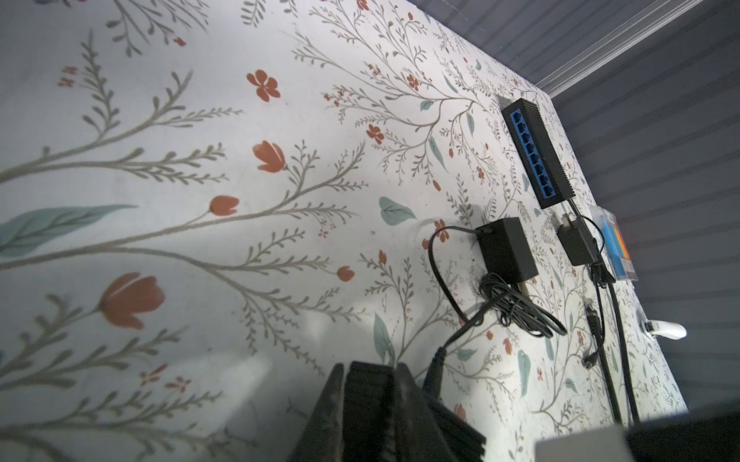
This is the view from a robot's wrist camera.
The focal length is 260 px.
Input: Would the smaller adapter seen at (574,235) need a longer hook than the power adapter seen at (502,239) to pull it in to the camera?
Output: yes
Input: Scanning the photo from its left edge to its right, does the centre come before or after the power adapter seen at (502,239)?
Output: before
